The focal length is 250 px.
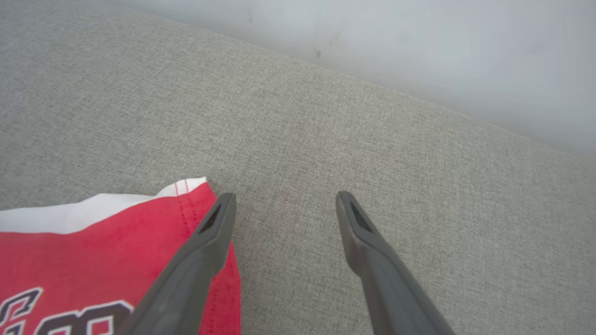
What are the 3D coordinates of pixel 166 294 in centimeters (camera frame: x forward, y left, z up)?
(6.1, 3.3, -3.2)

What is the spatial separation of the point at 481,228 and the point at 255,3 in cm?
29.0

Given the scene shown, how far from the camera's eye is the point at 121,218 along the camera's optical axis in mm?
112

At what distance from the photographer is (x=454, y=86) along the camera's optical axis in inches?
11.42

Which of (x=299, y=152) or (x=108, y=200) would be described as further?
(x=299, y=152)

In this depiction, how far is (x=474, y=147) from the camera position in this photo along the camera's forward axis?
0.183 m

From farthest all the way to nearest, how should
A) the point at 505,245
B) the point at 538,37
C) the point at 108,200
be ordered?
the point at 538,37
the point at 505,245
the point at 108,200

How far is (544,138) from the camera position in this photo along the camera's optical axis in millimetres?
312

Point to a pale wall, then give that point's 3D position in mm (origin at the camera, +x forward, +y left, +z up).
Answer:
(427, 51), at (261, -134, 120)

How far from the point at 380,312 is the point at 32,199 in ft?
0.591

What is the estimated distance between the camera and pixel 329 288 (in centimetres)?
12.9

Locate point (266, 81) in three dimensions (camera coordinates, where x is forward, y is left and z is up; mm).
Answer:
(184, 23, 63)

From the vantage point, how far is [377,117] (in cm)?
18.3

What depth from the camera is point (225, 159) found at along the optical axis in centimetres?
15.2

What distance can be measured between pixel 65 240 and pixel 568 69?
1.309 feet

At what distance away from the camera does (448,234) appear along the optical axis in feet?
0.492

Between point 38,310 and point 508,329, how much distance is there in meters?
0.218

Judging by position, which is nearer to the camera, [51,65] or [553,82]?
[51,65]
